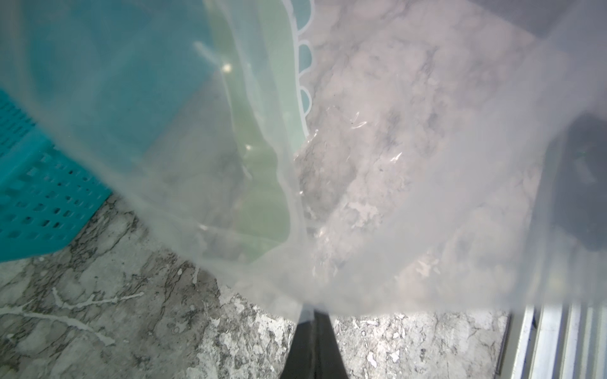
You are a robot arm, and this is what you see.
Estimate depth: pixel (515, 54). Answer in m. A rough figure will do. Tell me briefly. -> 0.36 meters or so.
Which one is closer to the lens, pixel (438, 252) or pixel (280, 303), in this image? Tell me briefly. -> Pixel (280, 303).
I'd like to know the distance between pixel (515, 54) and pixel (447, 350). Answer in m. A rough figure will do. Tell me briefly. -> Just about 0.46 meters.
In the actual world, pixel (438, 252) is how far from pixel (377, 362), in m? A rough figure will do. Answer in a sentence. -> It's about 0.13 meters.
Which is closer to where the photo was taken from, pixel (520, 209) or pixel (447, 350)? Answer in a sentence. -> Pixel (447, 350) is closer to the camera.
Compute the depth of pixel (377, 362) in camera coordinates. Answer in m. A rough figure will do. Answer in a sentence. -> That's 0.20 meters.
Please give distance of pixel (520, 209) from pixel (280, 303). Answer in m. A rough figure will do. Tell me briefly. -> Roughly 0.32 meters.
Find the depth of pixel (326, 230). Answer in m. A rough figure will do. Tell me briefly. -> Roughly 0.23 meters.
